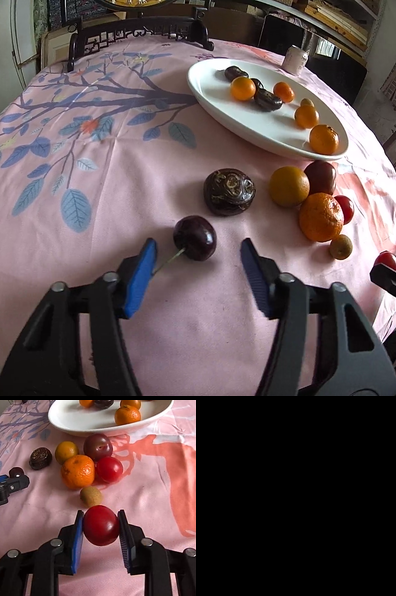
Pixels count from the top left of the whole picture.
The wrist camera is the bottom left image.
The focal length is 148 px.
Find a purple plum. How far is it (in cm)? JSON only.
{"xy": [98, 446], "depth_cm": 18.4}
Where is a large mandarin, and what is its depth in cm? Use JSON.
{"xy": [77, 471], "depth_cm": 16.6}
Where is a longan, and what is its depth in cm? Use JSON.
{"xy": [90, 496], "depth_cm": 15.7}
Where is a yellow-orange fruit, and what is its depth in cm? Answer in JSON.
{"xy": [66, 451], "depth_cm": 19.5}
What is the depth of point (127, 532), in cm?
8.7
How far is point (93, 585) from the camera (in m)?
0.11
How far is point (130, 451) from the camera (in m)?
0.21
